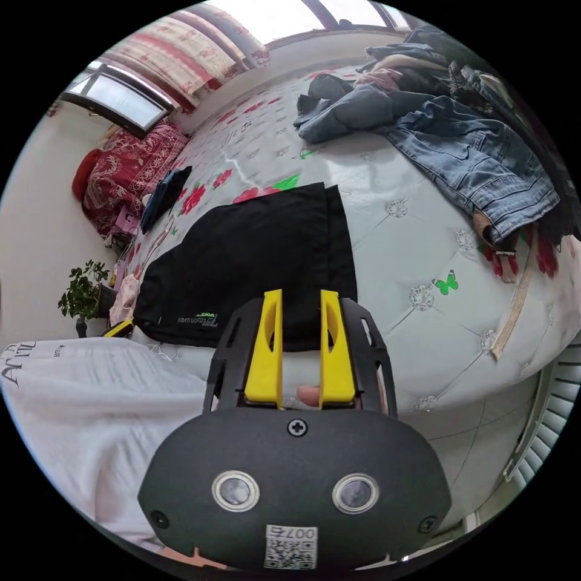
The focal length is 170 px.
**The point at column 192, row 192 is how far from the camera? Report lengths in mm.**
It's 555 mm away.

**From where this photo was taken, how far away is the point at column 286, row 269? Report lengths in mm.**
263 mm.

**How far into the scene is the point at column 315, row 336, counting from the camera? Report lengths in mm.**
The depth is 232 mm.

**Which is the closer of the two, the point at column 302, row 146 or the point at column 392, row 348?**
It looks like the point at column 392, row 348 is nearer.

**how far away is the point at column 236, row 380 from the camera in this shot
Report lengths in mm.**
66 mm, roughly.

